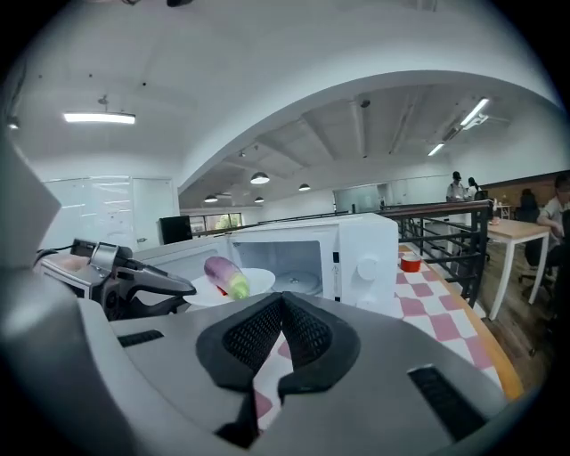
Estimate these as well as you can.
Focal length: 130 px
The z-distance from the camera to the spot at pixel 201,164 is 204cm.
Along the camera's viewing axis, the spot at pixel 293,152 is 454cm out.
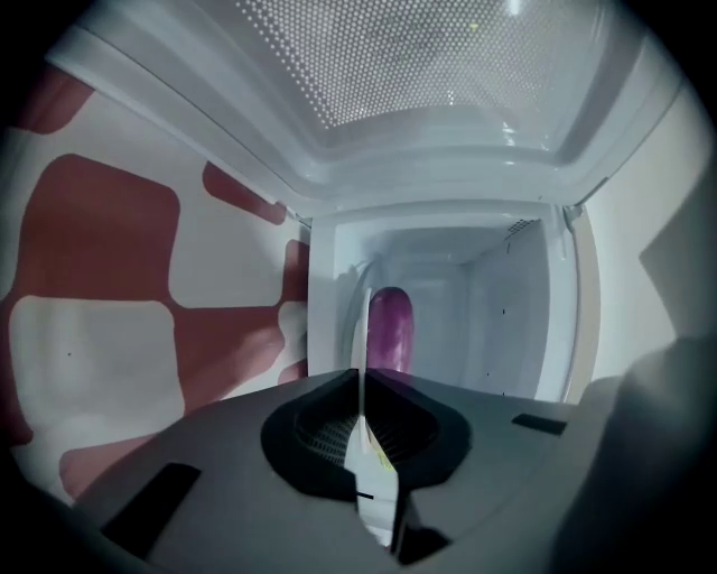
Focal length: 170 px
The z-distance from the camera to the spot at pixel 283,373 is 14cm.
Along the camera's viewing axis, the spot at pixel 243,235 is 11cm out.
